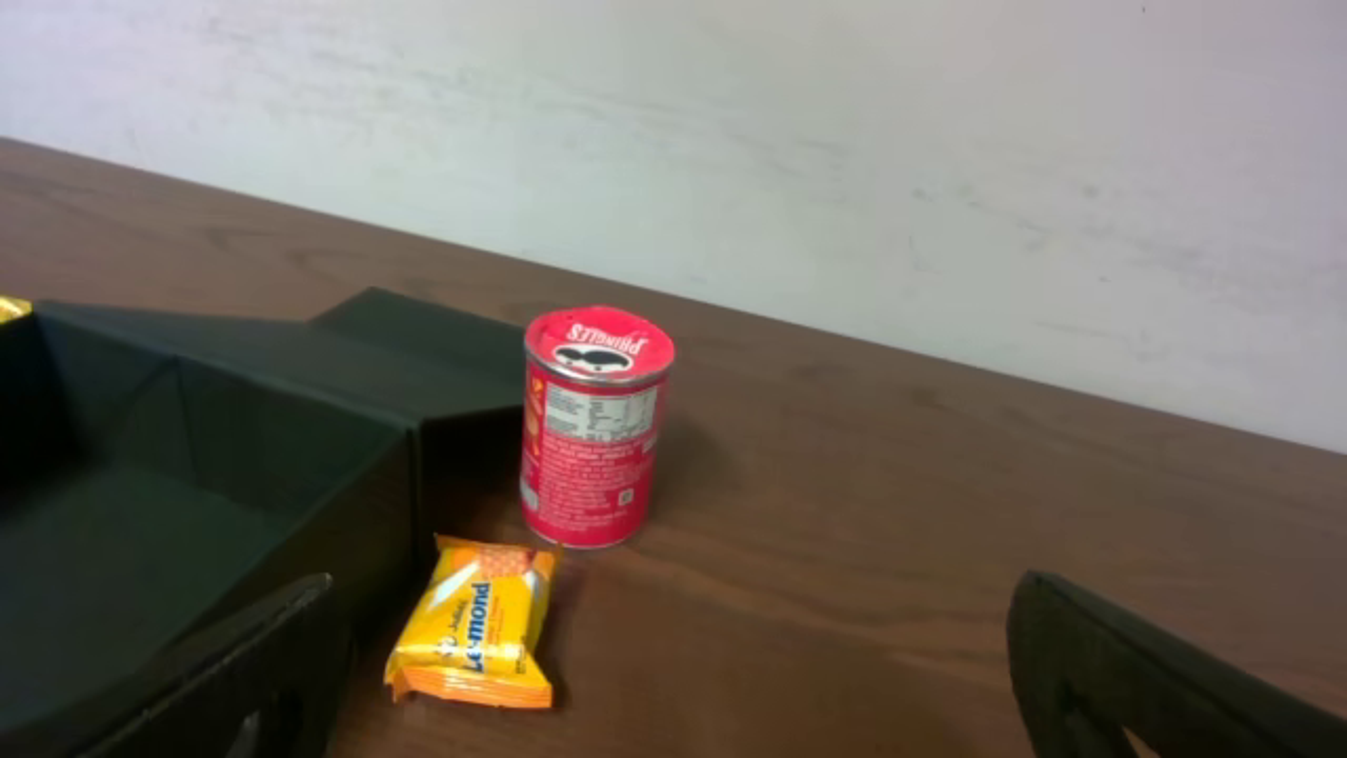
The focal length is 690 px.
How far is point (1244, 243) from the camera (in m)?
0.51
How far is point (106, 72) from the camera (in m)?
0.70
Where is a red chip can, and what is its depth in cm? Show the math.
Pixel: (600, 354)
Edge pixels: (593, 547), (601, 307)
Size in pixels = √((601 − 593)² + (547 − 307)²) = 240 px
Physical size ≈ 11.9 cm
Distance = focal length × physical size / size in pixels = 690 × 11.9 / 240 = 34.2 cm
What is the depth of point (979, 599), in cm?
34.9
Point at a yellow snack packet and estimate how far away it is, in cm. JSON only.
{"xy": [459, 660], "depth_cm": 25.1}
